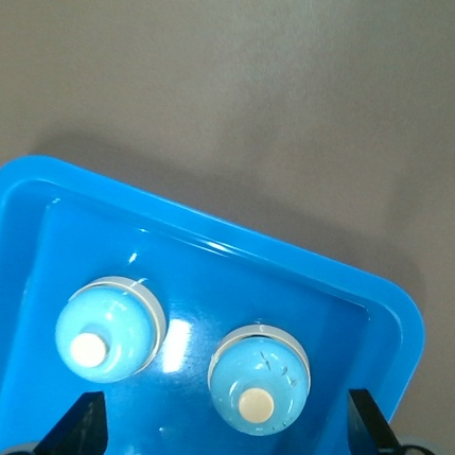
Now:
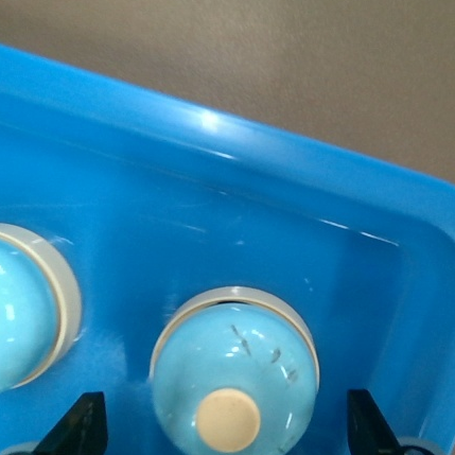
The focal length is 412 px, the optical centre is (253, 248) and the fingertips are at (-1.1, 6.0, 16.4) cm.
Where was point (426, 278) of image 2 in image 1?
[378, 328]
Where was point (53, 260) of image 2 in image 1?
[151, 299]
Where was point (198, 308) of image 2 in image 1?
[240, 338]
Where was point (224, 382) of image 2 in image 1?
[254, 384]
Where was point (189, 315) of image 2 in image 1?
[234, 342]
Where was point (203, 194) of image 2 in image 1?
[245, 271]
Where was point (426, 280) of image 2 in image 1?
[378, 330]
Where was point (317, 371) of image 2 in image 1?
[309, 380]
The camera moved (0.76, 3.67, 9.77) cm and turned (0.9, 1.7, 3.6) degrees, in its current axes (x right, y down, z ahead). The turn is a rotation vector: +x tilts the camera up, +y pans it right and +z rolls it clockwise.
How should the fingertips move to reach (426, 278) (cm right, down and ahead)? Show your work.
In image 1: (378, 328)
Lens distortion: small
Corrected for the turn = (378, 328) rotated by (-0.9, -1.7, -3.6) degrees = (370, 326)
Parallax in x = 370 − 426 = -56 px
Pixels from centre = 370 − 253 = 117 px
Depth = (focal length × move right − pixels from centre × move ahead) / parallax = (412 × 0.76 − 117 × 9.77) / (-56) = (313.12 − 1143.09) / (-56) = -829.97 / (-56) = 14.8 cm
Right of the camera = (x − centre x) × depth / focal length = (426 − 253) × 14.8 / 412 = 6.2 cm
Down from the camera = (y − centre y) × depth / focal length = (278 − 248) × 14.8 / 412 = 1.1 cm
From the fingertips = (right, down, depth) − fingertips = (6.2, 1.1, 14.8) − (-1.1, 6.0, 16.4) = (7.3, -4.9, -1.6) cm
Between the fingers? no
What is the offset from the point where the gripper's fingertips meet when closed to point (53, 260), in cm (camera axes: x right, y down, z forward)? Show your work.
In image 1: (151, 299)
Lens distortion: small
Corrected for the turn = (151, 299) rotated by (-0.9, -1.7, -3.6) degrees = (141, 313)
Parallax in x = 141 − 53 = 88 px
Pixels from centre = 141 − 253 = -112 px
Depth = (focal length × move right − pixels from centre × move ahead) / parallax = (412 × 0.76 − (-112) × 9.77) / 88 = (313.12 − (-1094.24)) / 88 = 1407.36 / 88 = 16.0 cm
Right of the camera = (x − centre x) × depth / focal length = (53 − 253) × 16.0 / 412 = -7.8 cm
Down from the camera = (y − centre y) × depth / focal length = (260 − 248) × 16.0 / 412 = 0.5 cm
From the fingertips = (right, down, depth) − fingertips = (-7.8, 0.5, 16.0) − (-1.1, 6.0, 16.4) = (-6.7, -5.5, -0.4) cm
Between the fingers? no
